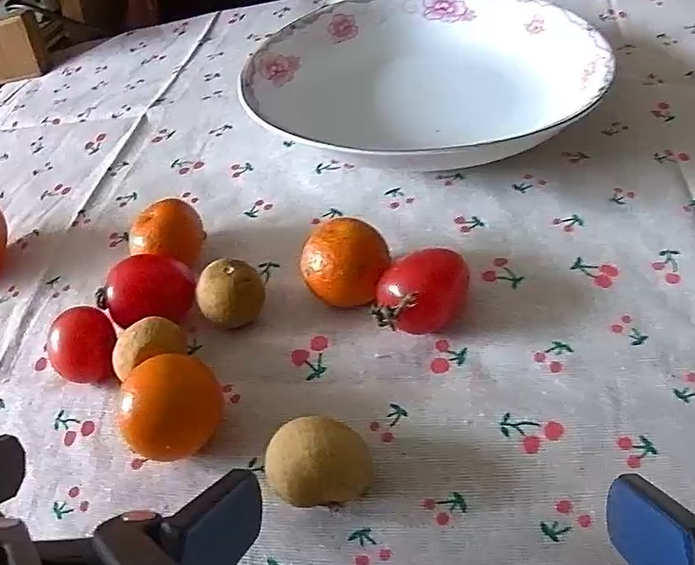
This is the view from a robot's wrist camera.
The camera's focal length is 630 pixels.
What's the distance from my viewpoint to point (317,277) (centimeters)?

It's 22.2 cm away.

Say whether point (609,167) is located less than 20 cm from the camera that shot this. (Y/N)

N

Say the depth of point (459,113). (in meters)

About 0.303 m from the camera.

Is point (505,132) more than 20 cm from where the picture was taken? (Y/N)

Y

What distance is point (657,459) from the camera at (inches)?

6.7 in, roughly.

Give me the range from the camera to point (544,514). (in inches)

Approximately 6.5 in.

